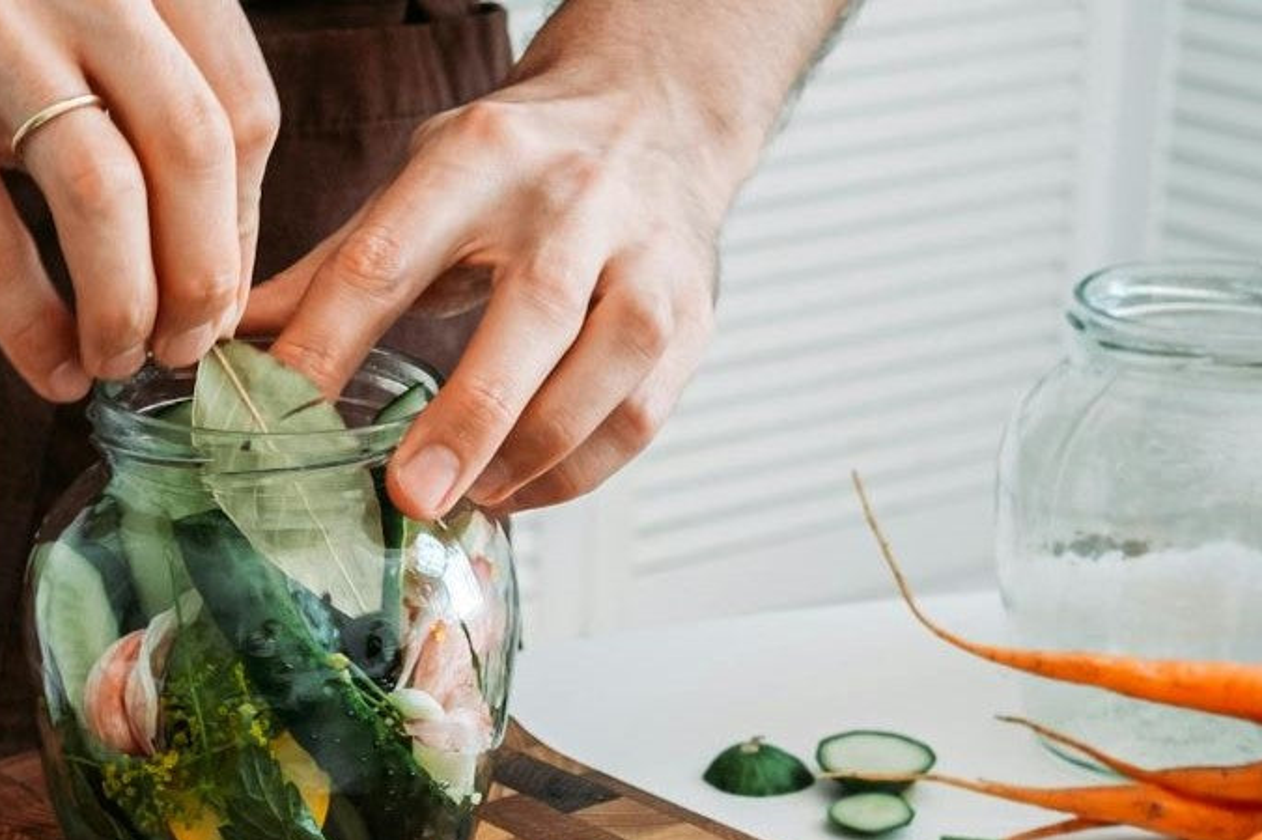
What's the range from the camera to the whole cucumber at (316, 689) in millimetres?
1067
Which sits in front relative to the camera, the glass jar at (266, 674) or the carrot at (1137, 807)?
glass jar
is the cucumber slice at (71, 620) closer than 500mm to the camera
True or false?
false
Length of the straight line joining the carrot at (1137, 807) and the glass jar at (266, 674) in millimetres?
353
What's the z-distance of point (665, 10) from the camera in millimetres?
1221
